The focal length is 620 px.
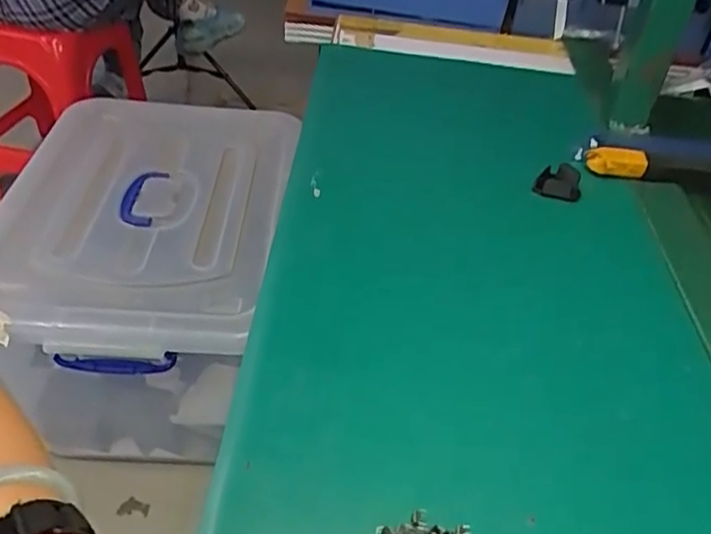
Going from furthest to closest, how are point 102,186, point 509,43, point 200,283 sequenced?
point 102,186, point 200,283, point 509,43

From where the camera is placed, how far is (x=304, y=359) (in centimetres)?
74.3

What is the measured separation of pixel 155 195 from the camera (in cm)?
106.7

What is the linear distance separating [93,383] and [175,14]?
3.726 ft

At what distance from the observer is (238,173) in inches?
46.56

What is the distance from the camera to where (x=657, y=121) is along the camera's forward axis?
72.5 centimetres

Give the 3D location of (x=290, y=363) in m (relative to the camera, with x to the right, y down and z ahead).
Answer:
(-0.079, 0.117, 0.751)

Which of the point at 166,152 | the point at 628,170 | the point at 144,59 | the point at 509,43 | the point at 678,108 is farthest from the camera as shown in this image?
the point at 144,59

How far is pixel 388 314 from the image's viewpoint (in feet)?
2.34

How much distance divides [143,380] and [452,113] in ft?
2.37

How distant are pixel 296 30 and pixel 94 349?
511 millimetres

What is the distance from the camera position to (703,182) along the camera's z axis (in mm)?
578

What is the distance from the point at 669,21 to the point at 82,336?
77.7cm

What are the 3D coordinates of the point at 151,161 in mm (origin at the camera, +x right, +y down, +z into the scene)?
(-394, -205, 1205)

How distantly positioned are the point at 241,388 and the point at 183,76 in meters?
1.85

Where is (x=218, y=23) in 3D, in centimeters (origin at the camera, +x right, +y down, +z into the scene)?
(-41.1, -73.3, 187.2)

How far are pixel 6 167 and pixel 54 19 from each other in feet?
1.47

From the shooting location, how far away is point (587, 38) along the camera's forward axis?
32.18 inches

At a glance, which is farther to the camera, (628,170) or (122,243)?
(122,243)

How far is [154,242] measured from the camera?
1010 millimetres

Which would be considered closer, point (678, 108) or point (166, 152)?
point (678, 108)

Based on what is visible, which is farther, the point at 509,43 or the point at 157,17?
the point at 157,17

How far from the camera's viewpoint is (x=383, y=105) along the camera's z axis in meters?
0.85
